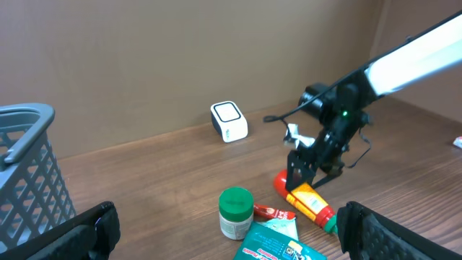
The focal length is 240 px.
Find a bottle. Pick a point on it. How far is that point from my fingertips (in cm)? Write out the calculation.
Where the fingertips would meet: at (229, 213), depth ≈ 9.5 cm
Bottle: at (304, 198), depth ≈ 47.5 cm
Forward = object depth - fingertip depth = 47.5 - 9.5 = 38.0 cm
Right of the fingertips ≈ 14.9 cm
Down from the fingertips ≈ 10.3 cm
Straight-line distance = √(forward² + right² + down²) = √(38.0² + 14.9² + 10.3²) = 42.1 cm
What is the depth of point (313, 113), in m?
0.48
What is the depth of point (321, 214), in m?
0.45
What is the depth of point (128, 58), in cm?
64.6
